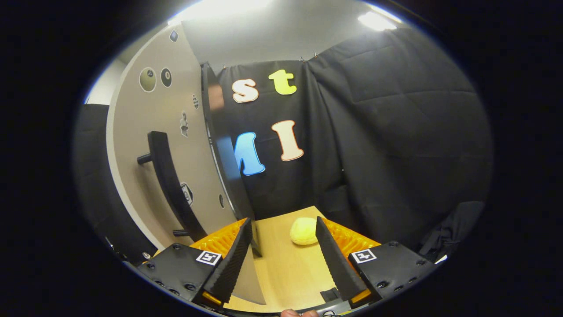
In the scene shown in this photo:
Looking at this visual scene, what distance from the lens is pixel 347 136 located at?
78.4cm

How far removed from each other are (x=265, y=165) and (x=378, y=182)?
70.6cm

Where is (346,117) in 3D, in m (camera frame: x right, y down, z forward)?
(0.402, -0.312, 0.774)

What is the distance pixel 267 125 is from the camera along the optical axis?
89.9 cm

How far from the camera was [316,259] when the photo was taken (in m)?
0.46

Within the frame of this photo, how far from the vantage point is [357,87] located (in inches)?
25.55

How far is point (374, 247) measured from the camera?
0.211 ft

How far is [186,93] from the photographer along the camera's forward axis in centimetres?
21.2

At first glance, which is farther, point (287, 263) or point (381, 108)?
point (381, 108)

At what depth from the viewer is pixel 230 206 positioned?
408 millimetres

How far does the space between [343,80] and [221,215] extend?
1.02 meters

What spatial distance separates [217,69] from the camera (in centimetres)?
77.3

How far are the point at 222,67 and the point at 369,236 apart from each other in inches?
69.16

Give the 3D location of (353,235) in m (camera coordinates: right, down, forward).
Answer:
(0.061, 0.072, 0.095)

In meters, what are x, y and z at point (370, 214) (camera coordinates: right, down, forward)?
(0.545, 0.371, 0.694)

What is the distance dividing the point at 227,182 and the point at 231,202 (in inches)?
2.93

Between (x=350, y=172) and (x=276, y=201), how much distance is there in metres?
0.53

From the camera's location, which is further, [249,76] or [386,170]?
[249,76]

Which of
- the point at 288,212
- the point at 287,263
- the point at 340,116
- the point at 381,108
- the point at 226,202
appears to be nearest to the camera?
the point at 226,202

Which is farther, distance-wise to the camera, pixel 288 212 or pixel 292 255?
pixel 288 212

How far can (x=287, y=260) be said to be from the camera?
0.50 meters

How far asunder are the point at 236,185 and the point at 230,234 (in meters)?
0.44

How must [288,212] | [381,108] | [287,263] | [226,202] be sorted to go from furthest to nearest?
[288,212], [381,108], [287,263], [226,202]
